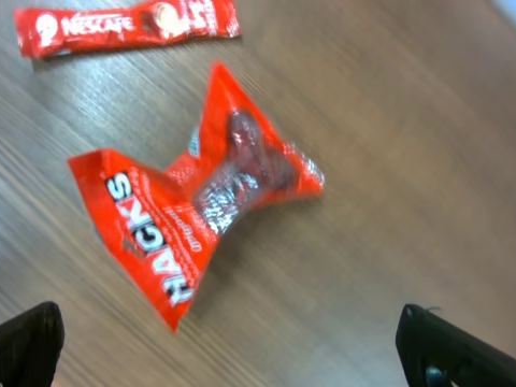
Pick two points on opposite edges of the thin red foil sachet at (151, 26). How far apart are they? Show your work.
Real size ≈ 15.5 cm
Endpoints: (17, 34), (238, 21)
Size in pixels = √((238 - 17)² + (34 - 21)²) = 221 px
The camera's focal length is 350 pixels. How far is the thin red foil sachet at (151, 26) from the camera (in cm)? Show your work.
Distance = focal length × real size / size in pixels = 350 × 15.5 / 221 = 24.5 cm
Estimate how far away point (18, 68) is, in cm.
24.6
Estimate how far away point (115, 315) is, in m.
0.246
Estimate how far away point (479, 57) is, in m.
0.296
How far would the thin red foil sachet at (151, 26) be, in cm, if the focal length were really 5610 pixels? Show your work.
Distance = focal length × real size / size in pixels = 5610 × 15.5 / 221 = 393.5 cm
